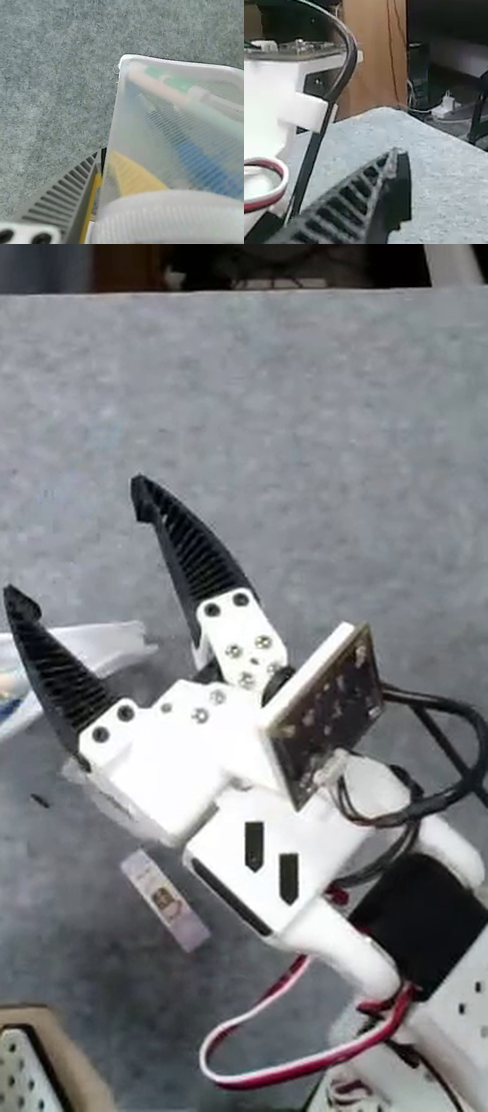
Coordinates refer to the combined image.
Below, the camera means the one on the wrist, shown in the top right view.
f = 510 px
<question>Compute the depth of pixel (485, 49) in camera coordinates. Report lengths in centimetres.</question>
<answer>Maybe 210 cm.</answer>
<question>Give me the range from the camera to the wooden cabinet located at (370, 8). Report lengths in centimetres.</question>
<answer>Approximately 186 cm.</answer>
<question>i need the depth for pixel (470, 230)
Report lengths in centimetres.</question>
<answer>I'd say 52 cm.</answer>
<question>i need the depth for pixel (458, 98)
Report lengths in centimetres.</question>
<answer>229 cm from the camera.</answer>
